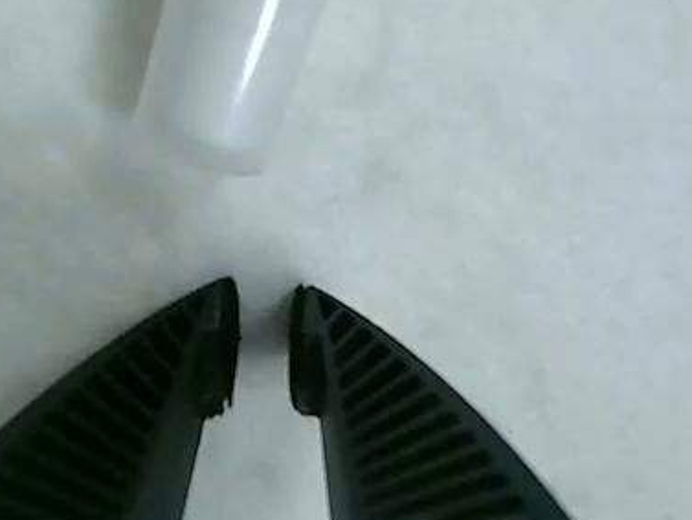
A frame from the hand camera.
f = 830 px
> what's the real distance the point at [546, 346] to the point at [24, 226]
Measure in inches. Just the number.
3.8
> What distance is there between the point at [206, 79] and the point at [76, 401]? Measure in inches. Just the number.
1.7
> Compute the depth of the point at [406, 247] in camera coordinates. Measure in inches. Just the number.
5.8
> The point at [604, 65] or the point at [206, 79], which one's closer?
point at [206, 79]
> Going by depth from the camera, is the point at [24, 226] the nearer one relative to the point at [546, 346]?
Yes.
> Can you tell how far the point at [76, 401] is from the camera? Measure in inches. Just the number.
4.1
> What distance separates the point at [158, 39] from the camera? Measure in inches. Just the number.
4.3
